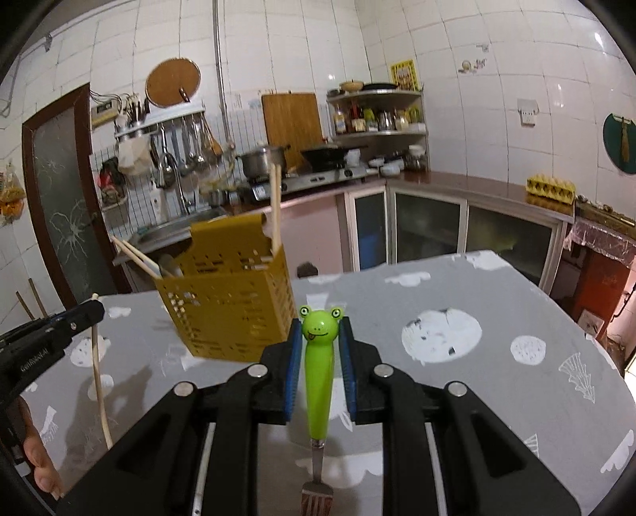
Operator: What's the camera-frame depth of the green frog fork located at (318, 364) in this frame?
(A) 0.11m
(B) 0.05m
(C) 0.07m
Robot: A
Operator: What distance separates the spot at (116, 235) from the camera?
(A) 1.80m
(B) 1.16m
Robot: B
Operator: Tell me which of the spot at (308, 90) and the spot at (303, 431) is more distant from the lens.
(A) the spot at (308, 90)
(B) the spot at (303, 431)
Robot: A
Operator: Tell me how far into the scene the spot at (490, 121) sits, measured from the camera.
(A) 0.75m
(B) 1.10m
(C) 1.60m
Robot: B
